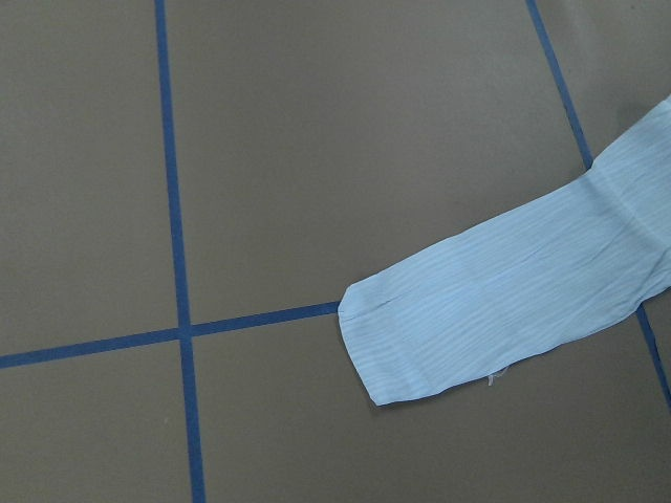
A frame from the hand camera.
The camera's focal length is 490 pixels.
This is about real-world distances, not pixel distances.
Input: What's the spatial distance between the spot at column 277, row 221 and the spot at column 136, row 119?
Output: 0.168 m
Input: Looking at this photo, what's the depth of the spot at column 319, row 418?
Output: 0.399 m
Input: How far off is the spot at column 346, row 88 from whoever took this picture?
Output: 0.488 m
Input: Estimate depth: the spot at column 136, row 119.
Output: 0.463 m
